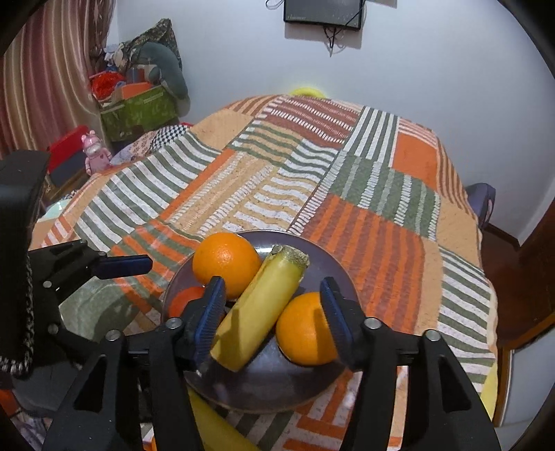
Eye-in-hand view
The distance from the camera to pixel (285, 190) comes out to 33 cm.
The camera is separated from pixel (374, 177) by 34 cm.
The distance from the camera to pixel (182, 366) is 6 cm.
The depth of pixel (248, 71) is 105 cm.
Taking depth into account, pixel (374, 177) and pixel (278, 372) are 34 cm apart.
The camera is separated from pixel (125, 345) by 6 cm.
Relative to pixel (278, 372), pixel (110, 172) is further back by 15 cm.
The 3D distance between pixel (110, 172) and pixel (248, 71) comes to 115 cm.
